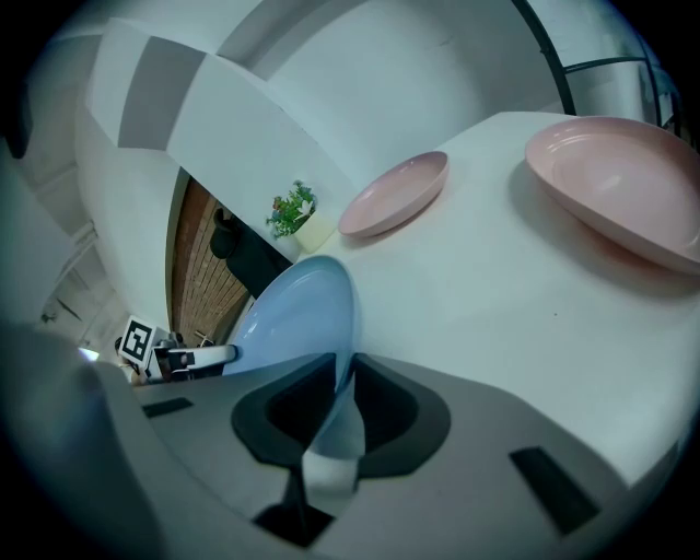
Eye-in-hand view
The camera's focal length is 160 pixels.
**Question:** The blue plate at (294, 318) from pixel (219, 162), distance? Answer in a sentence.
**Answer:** The blue plate at (294, 318) and pixel (219, 162) sit about 62.0cm from each other.

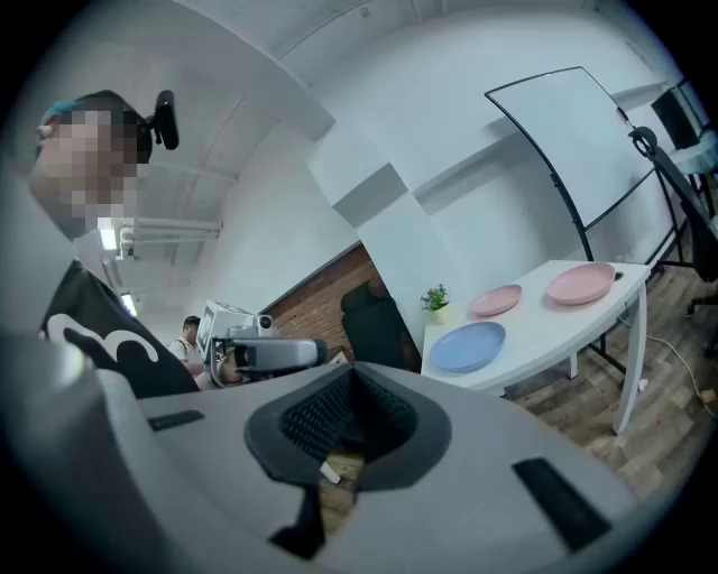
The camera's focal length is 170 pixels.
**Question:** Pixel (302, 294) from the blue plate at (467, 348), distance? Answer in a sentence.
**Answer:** Pixel (302, 294) and the blue plate at (467, 348) sit about 143.2cm from each other.

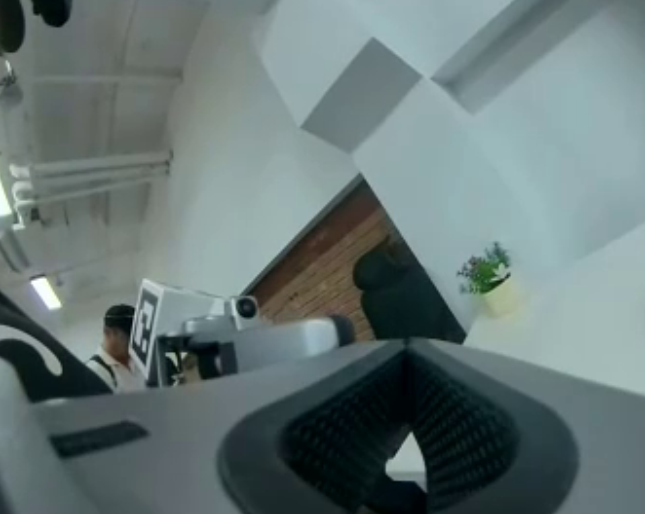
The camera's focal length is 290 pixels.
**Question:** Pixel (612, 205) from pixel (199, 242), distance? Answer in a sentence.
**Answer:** Pixel (612, 205) and pixel (199, 242) sit about 260.6cm from each other.

